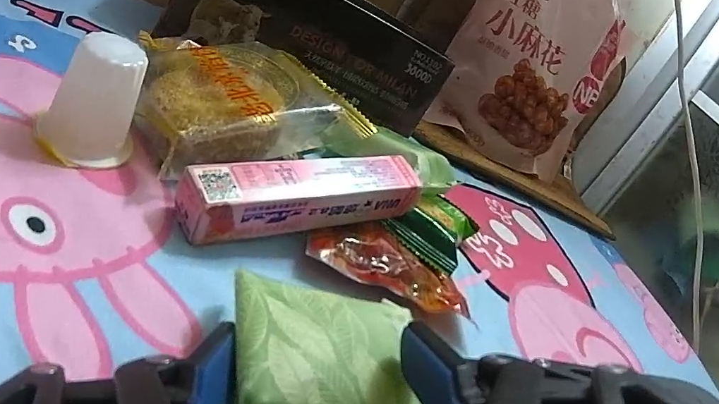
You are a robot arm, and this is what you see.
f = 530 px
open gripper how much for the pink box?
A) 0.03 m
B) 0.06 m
A) 0.03 m
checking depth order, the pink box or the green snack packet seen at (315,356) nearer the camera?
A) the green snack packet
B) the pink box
A) the green snack packet
